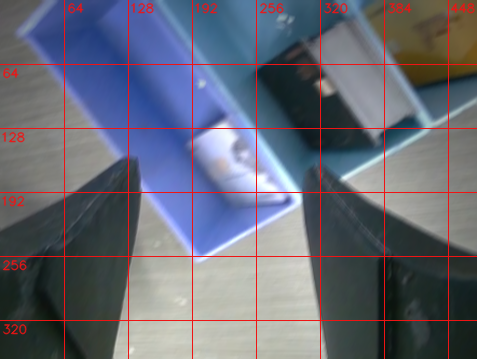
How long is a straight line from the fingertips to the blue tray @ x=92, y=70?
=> approx. 6.8 inches
